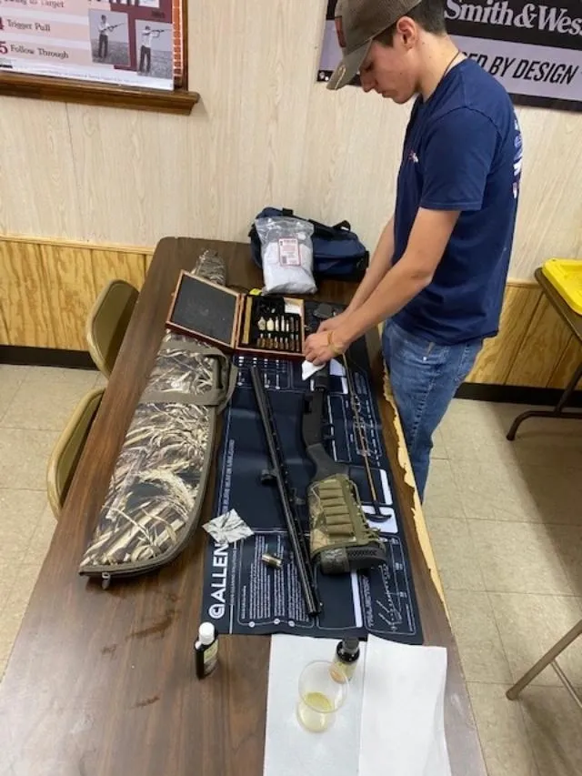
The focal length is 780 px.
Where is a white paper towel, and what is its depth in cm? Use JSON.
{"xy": [366, 716], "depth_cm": 145.7}
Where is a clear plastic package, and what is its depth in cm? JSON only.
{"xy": [286, 255], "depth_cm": 261.8}
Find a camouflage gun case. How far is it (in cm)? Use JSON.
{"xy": [164, 456], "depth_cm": 180.0}
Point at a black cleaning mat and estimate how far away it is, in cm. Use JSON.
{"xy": [262, 512], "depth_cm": 177.0}
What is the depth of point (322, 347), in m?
2.137
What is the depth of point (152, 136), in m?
2.780
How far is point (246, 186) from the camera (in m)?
2.917
